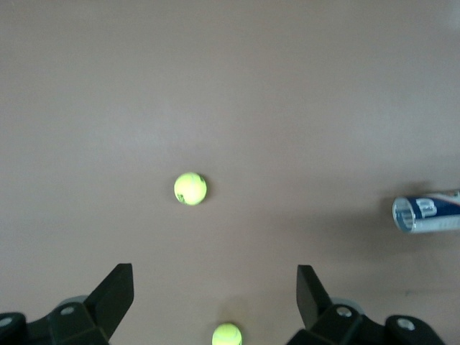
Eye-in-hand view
Q1. What direction, left or right, puts the gripper in line with the tennis ball located at [190, 188]?
A1. left

Q2. how far till the fingertips are even with the tennis ball located at [190, 188]
A2. about 416 mm

